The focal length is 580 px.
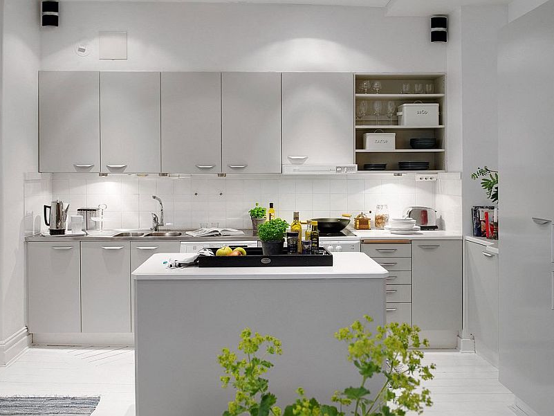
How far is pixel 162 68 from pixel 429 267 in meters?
2.85

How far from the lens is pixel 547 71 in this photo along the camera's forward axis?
2.91 meters

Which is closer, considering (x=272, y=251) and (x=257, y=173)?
(x=272, y=251)

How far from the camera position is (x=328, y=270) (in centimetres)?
284

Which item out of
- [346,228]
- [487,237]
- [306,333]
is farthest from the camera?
[346,228]

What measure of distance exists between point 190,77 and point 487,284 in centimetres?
295

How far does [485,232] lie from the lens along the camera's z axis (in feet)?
15.2

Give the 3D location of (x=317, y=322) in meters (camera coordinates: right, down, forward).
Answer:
(0.20, 0.55, 2.79)

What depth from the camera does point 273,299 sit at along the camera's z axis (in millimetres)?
2789

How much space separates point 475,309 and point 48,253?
351 centimetres

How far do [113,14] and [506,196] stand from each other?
3.60 metres

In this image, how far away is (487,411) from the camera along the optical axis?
3533 millimetres

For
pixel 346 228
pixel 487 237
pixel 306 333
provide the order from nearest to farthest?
pixel 306 333, pixel 487 237, pixel 346 228

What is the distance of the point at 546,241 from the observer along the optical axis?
9.63 feet

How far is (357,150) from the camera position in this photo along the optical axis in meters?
5.09

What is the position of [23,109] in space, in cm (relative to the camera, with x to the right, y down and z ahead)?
(-207, -81, 468)

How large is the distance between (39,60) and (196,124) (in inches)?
57.9

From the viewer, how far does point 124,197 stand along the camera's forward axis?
212 inches

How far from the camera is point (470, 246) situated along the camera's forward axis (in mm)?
4659

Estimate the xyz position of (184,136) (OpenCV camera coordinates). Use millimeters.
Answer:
(-804, -618, 5005)

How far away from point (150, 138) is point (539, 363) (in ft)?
11.3

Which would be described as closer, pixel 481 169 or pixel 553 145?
pixel 553 145
